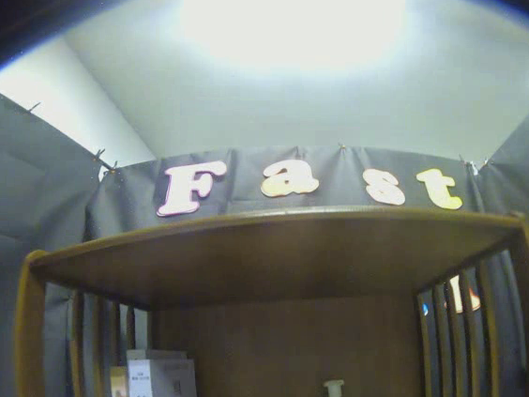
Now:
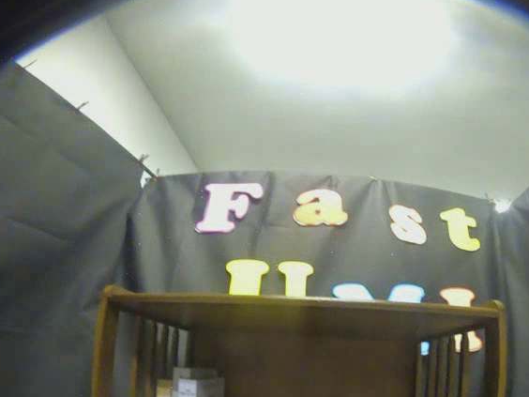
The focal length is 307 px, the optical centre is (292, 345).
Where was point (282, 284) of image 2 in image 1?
hidden
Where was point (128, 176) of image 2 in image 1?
[85, 171]
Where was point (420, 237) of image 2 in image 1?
[398, 198]
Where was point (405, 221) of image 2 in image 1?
[381, 183]
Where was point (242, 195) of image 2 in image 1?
[205, 174]
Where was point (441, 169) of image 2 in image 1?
[410, 136]
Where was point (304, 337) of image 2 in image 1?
[283, 302]
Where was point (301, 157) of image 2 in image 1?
[265, 138]
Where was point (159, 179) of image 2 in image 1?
[118, 171]
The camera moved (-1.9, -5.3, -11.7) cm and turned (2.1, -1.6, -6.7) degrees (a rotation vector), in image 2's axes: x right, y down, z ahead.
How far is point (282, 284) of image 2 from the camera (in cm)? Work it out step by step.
Match in image 1: hidden, so can't triangulate
Depth ~ 119.1 cm
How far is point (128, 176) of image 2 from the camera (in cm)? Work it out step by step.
Match in image 1: (85, 171)
Lens distortion: too large to triangulate
Depth ~ 112.9 cm
